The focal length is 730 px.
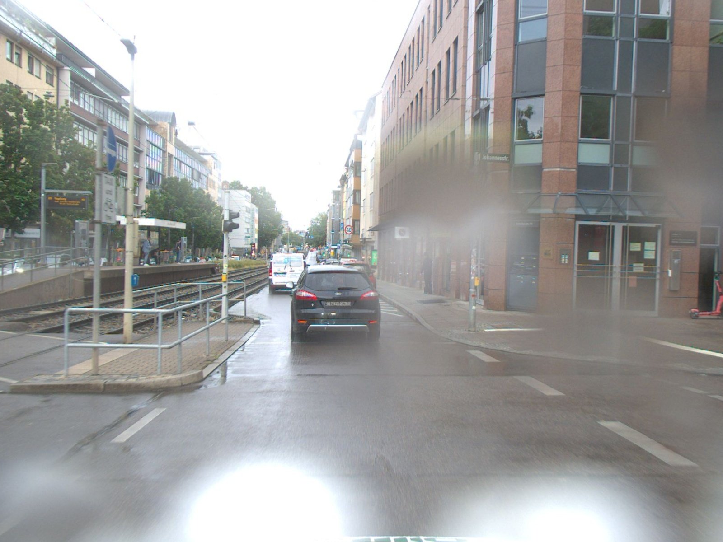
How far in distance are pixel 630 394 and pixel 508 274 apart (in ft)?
40.6

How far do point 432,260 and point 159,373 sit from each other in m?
22.7

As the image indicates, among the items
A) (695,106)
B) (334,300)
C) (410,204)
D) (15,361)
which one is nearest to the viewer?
(15,361)

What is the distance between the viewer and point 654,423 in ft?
23.4

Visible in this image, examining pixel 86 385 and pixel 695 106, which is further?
pixel 695 106

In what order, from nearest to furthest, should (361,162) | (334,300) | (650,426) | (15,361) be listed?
(650,426), (15,361), (334,300), (361,162)

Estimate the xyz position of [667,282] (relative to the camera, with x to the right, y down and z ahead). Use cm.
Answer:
(846, 32, 2008)

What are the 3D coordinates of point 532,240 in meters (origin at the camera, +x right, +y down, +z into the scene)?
(4.85, -0.81, 20.58)

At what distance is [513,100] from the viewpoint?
20.8m

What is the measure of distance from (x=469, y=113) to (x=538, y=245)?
6.38 meters

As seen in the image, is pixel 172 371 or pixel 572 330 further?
pixel 572 330

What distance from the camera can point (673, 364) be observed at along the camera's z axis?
10.9 metres

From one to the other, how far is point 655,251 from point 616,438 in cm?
1509

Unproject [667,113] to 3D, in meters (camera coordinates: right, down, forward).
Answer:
(8.44, -4.14, 20.02)

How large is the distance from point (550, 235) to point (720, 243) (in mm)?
4984

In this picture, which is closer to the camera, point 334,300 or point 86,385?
point 86,385

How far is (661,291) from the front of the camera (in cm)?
2021

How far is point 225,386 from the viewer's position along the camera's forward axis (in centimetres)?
933

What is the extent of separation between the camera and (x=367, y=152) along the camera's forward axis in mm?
71216

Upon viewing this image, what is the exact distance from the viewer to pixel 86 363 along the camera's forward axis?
1092 cm

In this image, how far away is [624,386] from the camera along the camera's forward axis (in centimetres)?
926

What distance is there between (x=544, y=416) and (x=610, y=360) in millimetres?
4614

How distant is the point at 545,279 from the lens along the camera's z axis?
20130mm
